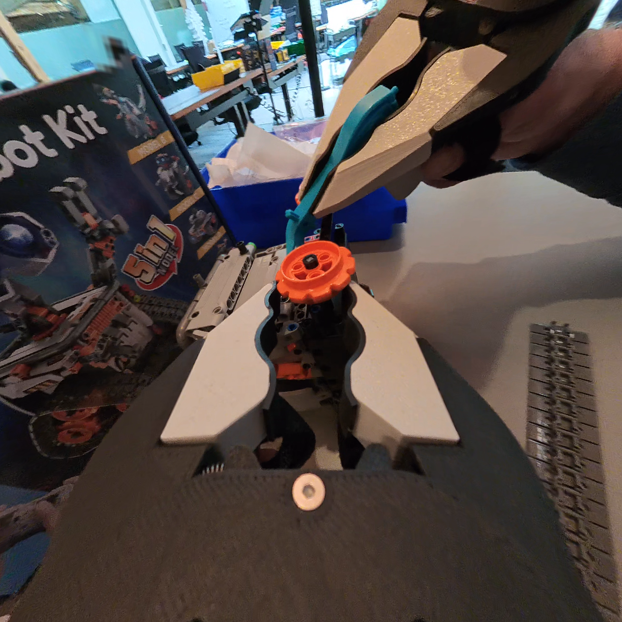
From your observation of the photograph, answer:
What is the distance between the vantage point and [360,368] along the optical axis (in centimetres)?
8.1

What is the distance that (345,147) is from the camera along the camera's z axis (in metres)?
0.129

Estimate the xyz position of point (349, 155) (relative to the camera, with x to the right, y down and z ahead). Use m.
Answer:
(0.020, -0.080, 0.135)

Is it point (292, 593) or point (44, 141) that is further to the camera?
point (44, 141)

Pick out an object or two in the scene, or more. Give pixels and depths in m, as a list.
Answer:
- orange toothed wheel [314, 270]: 0.123 m

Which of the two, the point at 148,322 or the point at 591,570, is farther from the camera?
the point at 148,322

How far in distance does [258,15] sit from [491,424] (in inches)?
125.79

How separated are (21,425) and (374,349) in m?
0.229

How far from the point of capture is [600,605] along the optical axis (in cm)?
13.3

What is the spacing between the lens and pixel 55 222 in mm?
165

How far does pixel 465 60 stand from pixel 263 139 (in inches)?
8.56

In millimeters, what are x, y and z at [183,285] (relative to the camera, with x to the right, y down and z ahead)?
(-121, -25, 249)

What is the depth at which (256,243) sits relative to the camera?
0.400 metres

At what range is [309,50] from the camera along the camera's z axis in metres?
1.050

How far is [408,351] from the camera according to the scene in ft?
0.286

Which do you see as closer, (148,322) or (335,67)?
(148,322)

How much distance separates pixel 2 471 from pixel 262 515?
22.6 cm

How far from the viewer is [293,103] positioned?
3295mm
